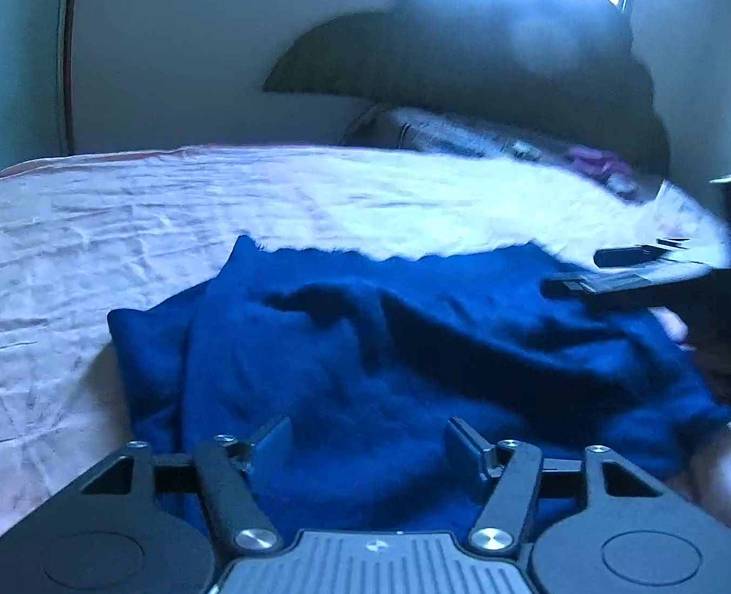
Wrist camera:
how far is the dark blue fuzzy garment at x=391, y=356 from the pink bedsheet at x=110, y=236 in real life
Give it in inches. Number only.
11.1
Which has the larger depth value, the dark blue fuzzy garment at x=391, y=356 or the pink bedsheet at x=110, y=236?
pink bedsheet
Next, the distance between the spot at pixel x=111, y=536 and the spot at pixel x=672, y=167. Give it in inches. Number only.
103.4
